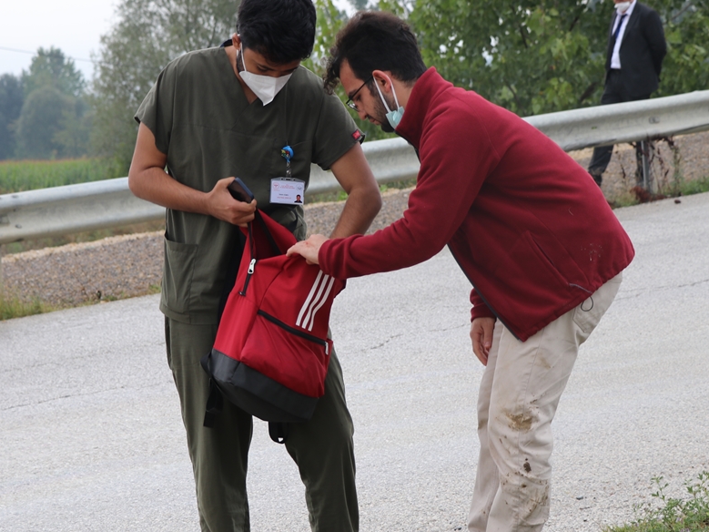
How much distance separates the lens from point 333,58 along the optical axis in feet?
10.6

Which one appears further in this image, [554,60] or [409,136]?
[554,60]

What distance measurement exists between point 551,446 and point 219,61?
1.61 meters

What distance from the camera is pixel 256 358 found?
319 cm

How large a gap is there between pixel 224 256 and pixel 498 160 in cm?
96

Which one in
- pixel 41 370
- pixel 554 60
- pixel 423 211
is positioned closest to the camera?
pixel 423 211

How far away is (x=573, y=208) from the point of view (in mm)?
3160

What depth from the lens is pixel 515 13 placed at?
1641 cm

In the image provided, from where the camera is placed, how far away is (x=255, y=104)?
340cm

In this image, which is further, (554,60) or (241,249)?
(554,60)

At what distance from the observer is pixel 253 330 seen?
323 cm

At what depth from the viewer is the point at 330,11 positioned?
55.9ft

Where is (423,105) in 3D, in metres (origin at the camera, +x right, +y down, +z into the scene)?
(0.20, -0.47, 3.10)

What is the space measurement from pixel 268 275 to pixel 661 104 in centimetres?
829

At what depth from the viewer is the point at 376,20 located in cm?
316

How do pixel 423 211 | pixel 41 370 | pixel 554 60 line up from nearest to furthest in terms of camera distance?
pixel 423 211
pixel 41 370
pixel 554 60

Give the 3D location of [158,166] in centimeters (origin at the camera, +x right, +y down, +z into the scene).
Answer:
(-64, -33, 344)

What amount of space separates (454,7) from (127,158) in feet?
80.3

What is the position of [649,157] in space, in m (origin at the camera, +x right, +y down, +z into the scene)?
(2.97, -1.10, 10.58)

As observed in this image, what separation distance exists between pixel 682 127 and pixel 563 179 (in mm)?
8221

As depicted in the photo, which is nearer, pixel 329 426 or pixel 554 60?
pixel 329 426

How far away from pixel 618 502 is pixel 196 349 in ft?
6.44

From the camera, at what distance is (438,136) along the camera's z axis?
2989mm
